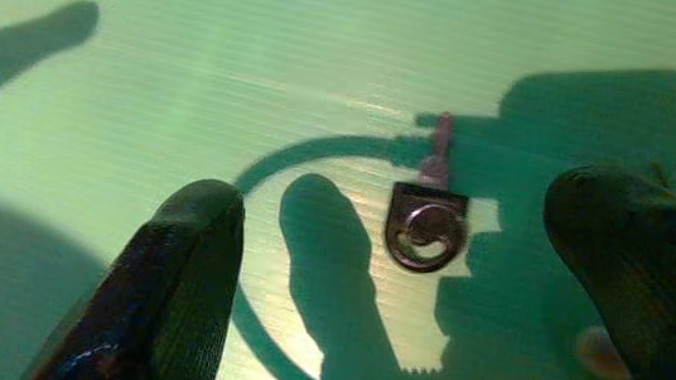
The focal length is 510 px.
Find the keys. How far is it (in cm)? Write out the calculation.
Location: (426, 216)
Edge pixels: (392, 190), (466, 196)
Apparent span = sqrt((466 - 392)^2 + (196 - 190)^2) = 74 px
Actual span: about 1.8 cm
Distance from the camera = focal length * actual span / apparent span = 510 * 1.8 / 74 = 12.4 cm
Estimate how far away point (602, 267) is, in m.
0.084
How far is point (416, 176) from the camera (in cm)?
12.9
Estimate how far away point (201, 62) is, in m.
0.145
